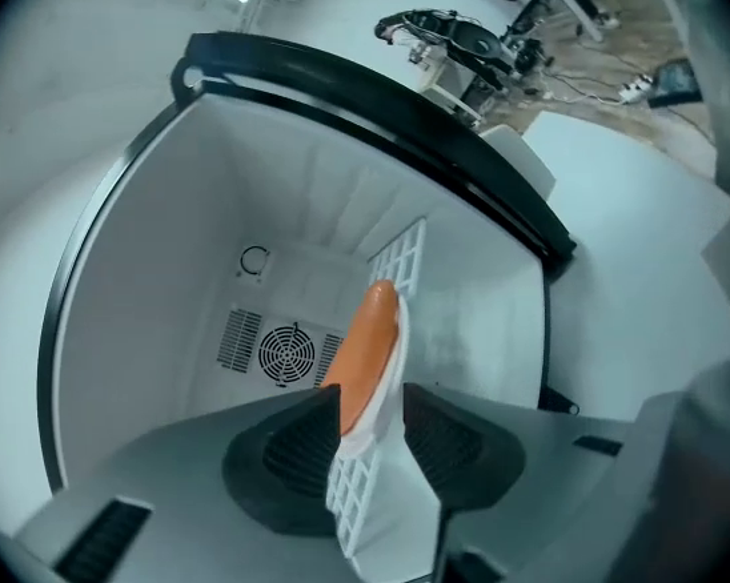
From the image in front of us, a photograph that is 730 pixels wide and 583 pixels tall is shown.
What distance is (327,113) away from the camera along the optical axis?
0.418ft

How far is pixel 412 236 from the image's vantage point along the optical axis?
0.213 metres

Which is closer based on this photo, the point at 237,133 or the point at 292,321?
the point at 237,133

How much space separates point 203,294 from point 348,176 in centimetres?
23.6

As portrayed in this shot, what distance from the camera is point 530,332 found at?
20.4 cm

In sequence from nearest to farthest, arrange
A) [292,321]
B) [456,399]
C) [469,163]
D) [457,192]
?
[456,399]
[469,163]
[457,192]
[292,321]

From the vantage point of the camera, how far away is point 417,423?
0.086 m

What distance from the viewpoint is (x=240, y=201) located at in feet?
0.749

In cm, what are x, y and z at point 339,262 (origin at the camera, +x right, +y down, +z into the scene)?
(-4.3, -4.8, 33.1)

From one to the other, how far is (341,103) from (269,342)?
0.972 ft

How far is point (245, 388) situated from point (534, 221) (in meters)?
0.434

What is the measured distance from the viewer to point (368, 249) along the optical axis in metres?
0.294

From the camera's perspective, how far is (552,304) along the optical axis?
0.208 m

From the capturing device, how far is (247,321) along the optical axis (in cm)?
27.1

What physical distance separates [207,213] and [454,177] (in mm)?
259

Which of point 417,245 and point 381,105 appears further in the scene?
point 417,245

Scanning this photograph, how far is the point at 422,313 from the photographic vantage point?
0.370 m

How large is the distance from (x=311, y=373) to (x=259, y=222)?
0.241 meters

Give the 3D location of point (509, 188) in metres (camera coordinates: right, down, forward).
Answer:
(0.145, -0.103, 0.161)

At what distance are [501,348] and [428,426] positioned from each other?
22.5 centimetres

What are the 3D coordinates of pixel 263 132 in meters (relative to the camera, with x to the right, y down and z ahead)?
(-0.089, -0.137, 0.136)

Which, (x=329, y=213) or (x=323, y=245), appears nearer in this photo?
(x=329, y=213)

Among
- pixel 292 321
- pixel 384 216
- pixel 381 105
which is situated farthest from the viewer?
pixel 292 321
